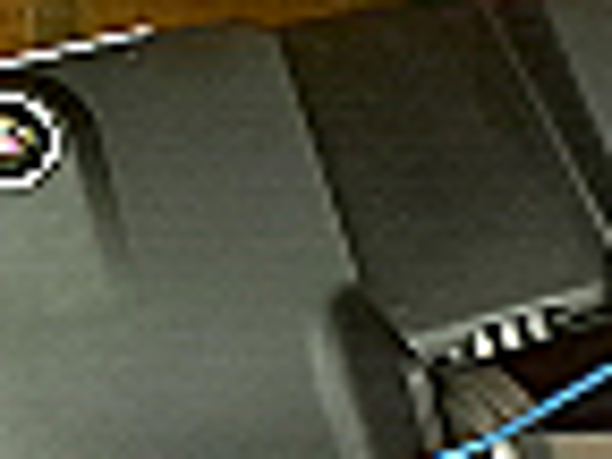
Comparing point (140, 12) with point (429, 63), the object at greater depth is point (140, 12).
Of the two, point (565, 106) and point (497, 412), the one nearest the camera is point (497, 412).
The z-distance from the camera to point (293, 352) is 42.1 centimeters.
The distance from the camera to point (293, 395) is 41.3 centimeters.
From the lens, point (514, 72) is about 55.1 centimeters away.
